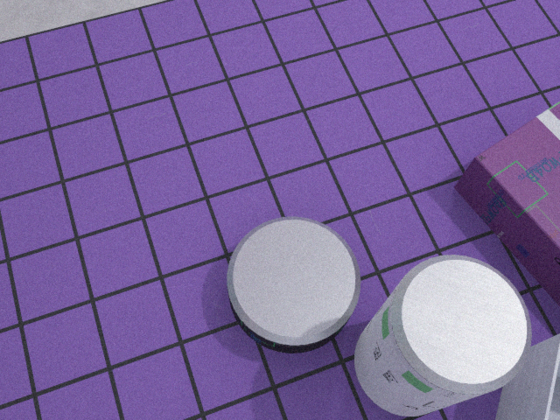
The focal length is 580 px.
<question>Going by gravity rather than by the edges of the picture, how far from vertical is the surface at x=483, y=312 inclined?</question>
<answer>Around 90 degrees</answer>
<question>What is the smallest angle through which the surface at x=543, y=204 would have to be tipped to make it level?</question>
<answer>Around 0 degrees</answer>
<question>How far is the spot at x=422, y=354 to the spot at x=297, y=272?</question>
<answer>Around 12.0 cm</answer>
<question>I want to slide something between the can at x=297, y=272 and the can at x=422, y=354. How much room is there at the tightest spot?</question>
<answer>Around 1.2 cm</answer>
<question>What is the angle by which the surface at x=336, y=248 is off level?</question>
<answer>Around 0 degrees</answer>
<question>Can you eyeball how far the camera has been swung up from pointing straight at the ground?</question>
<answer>Around 24 degrees</answer>
